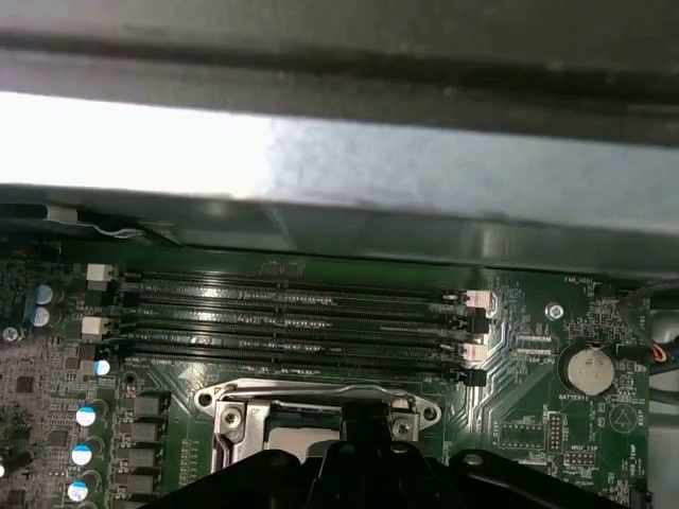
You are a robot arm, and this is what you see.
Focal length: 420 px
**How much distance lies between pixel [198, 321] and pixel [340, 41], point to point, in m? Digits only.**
0.161

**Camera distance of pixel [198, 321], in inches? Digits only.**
6.9

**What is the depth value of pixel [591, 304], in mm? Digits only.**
182

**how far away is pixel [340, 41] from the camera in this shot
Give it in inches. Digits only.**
1.2

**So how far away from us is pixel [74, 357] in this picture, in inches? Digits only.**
6.8

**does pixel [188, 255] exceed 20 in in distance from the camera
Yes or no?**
No

